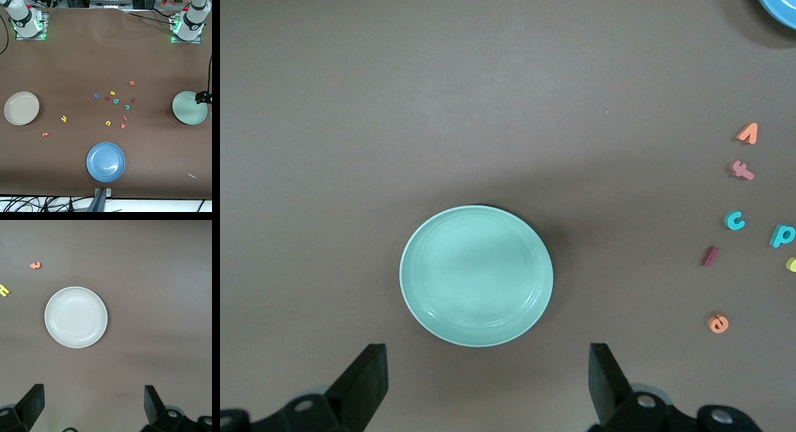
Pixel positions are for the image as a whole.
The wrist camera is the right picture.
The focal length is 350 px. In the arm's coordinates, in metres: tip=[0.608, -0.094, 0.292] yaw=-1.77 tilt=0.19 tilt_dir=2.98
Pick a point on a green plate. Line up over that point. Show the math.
Green plate: pixel (476, 276)
Where the gripper would land: (500, 210)
Error right in the image ~ -0.035 m
Error up in the image ~ -0.094 m
Image right, in the arm's axes = (cos(yaw), sin(yaw)) = (cos(-1.77), sin(-1.77)) = (-0.198, -0.980)
Image up, in the arm's axes = (-sin(yaw), cos(yaw)) = (0.980, -0.198)
Move = error right * image right + error up * image up = -0.035 * (-0.198, -0.980) + (-0.094) * (0.980, -0.198) = (-0.085, 0.053) m
New position = tip + move = (0.608, -0.094) + (-0.085, 0.053) = (0.523, -0.041) m
Distance to move = sqrt((-0.085)**2 + 0.053**2) = 0.100 m
Lined up before moving (within 0.02 m)? 0.100 >= 0.02, so no
